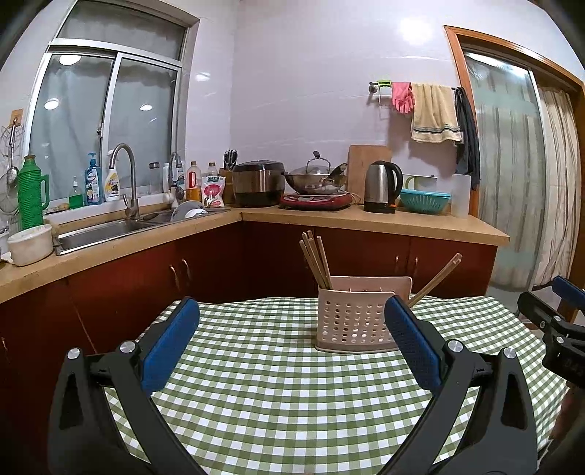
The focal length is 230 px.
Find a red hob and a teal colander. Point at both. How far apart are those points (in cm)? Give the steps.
Red hob: pixel (291, 201), depth ≈ 101.9 cm
Teal colander: pixel (419, 201), depth ≈ 93.0 cm
Difference in the image plane ≈ 59.9 cm
Depth difference = 101.9 - 93.0 = 8.9 cm
Total distance = √(difference in the image plane² + depth difference²) = √(59.9² + 8.9²) = 60.6 cm
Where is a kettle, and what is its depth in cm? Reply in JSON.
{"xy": [382, 190], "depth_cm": 91.6}
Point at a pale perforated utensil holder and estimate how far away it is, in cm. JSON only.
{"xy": [350, 317], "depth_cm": 38.0}
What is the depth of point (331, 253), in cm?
86.8
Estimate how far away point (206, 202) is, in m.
1.18
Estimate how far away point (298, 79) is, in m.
1.28
